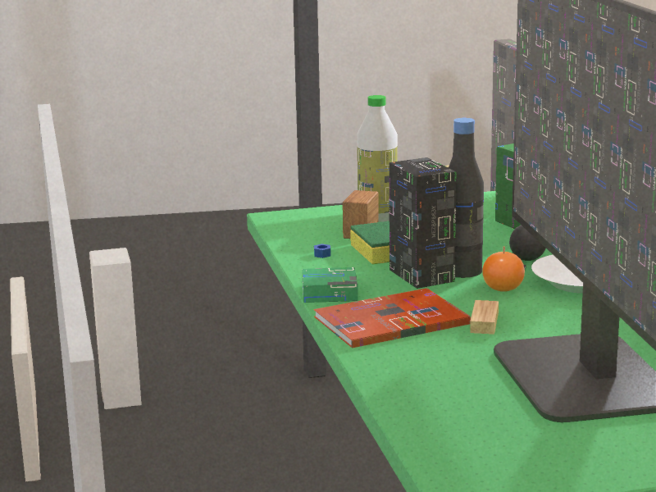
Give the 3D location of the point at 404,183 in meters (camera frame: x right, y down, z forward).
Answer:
(0.110, -0.090, 1.817)

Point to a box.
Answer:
[330,284]

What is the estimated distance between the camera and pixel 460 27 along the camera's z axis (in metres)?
5.303

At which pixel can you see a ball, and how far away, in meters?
(525, 244), 1.906 meters

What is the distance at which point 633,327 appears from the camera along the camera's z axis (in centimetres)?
135.9

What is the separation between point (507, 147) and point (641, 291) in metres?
0.780

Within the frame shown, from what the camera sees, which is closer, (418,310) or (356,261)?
(418,310)

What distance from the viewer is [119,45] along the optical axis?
16.835 feet

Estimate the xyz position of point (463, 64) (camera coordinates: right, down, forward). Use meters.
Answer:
(0.573, -0.767, 5.355)

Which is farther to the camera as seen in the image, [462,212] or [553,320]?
[462,212]

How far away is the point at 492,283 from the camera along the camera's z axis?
179.7cm

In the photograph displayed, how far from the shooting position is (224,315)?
4.272 metres

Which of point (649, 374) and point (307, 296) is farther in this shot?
point (307, 296)

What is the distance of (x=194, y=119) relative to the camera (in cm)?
527.0

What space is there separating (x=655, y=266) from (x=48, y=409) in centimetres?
262.5

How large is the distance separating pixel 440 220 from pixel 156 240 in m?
3.335

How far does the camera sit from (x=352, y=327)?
1.671 m

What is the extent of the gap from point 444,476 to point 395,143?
899 millimetres

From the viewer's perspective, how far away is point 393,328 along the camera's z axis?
5.464ft
